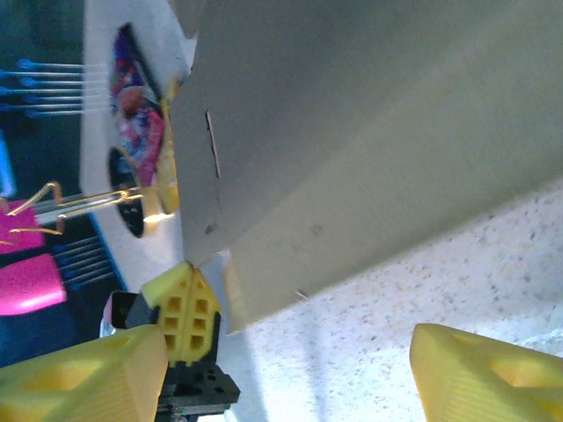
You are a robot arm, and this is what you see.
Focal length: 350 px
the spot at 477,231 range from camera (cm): 19.1
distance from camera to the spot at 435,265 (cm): 21.5
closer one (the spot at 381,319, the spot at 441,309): spot at 441,309
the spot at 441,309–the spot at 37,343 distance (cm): 84.7
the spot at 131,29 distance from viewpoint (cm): 43.0
